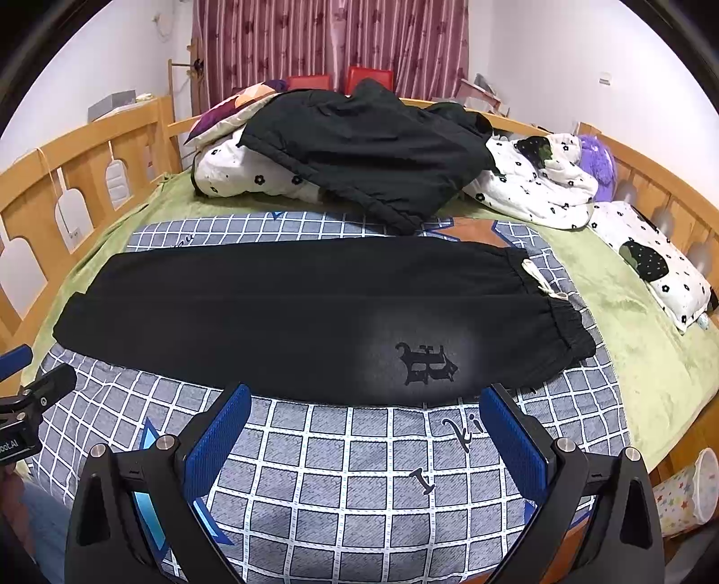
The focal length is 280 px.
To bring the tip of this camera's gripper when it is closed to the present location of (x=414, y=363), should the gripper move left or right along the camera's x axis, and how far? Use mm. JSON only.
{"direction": "right", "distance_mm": 55}

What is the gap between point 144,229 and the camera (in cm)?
51.8

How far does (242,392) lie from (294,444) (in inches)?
7.00

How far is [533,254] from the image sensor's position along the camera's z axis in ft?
1.587

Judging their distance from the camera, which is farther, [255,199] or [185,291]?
[255,199]

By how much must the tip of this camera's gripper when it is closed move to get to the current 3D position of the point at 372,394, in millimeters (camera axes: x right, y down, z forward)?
(7, 56, 152)

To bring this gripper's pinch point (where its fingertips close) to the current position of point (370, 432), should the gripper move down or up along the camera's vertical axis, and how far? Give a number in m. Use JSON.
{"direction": "down", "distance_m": 0.092}

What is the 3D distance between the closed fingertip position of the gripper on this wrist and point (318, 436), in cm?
16.6

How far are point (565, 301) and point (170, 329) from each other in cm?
58.9

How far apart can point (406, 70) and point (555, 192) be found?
1.829 meters

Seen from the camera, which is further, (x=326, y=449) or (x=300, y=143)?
(x=300, y=143)

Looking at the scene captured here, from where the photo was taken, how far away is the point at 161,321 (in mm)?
320

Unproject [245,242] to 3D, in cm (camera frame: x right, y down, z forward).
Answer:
(-22.8, -12.2, 48.8)

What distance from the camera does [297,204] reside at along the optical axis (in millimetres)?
637

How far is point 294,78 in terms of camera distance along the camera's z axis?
151.4 cm

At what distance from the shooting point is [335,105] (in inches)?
20.43

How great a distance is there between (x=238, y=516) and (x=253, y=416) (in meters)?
0.113

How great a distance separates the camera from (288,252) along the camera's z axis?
1.541 feet

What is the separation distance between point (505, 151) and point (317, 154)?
0.787m

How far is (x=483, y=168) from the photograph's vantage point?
1.849 ft

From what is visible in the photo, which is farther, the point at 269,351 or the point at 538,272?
the point at 538,272

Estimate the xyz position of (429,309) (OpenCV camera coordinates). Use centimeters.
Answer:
(8.4, 0.4, 35.0)

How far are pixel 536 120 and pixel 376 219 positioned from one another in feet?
5.609

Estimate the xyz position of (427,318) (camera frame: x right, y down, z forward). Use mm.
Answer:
(79, 15, 342)

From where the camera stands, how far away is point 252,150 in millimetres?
504

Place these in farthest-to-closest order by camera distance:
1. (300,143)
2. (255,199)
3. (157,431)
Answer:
(255,199) → (300,143) → (157,431)

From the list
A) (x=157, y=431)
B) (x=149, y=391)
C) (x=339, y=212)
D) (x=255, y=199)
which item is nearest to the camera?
(x=157, y=431)
